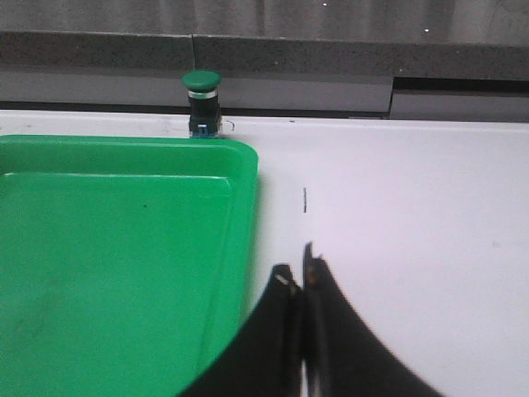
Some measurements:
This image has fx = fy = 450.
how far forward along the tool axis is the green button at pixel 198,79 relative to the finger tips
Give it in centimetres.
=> 34.5
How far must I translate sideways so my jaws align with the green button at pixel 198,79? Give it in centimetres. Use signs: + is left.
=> 9.7
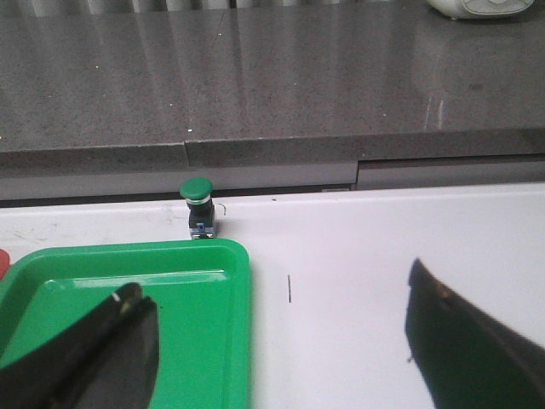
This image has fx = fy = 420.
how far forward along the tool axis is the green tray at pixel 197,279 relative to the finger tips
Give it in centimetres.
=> 31.3
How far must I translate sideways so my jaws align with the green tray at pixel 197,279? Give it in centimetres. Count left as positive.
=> 8.7
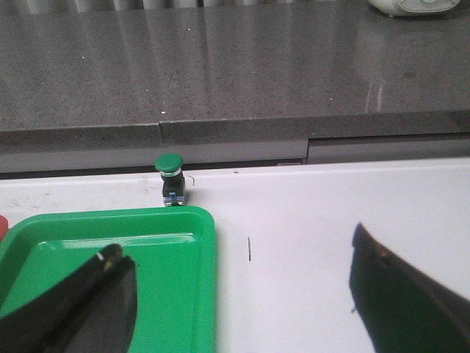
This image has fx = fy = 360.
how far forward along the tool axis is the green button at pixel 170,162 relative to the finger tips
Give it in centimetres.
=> 36.2
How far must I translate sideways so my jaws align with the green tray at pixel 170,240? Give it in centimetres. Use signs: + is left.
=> 8.7
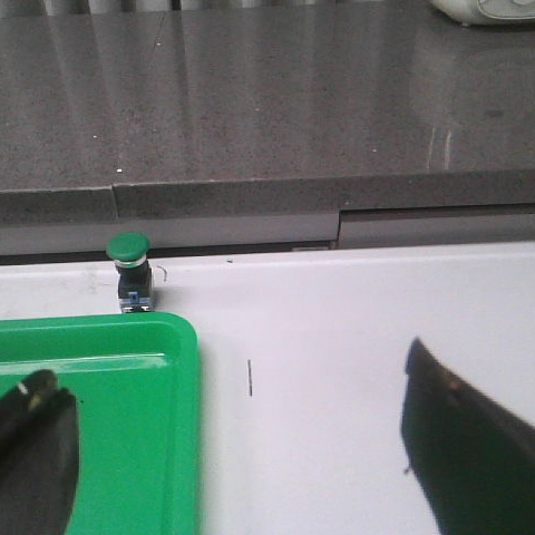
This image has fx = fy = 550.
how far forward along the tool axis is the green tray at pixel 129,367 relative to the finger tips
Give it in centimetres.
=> 31.0
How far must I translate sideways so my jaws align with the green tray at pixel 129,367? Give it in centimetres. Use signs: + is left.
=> 8.6
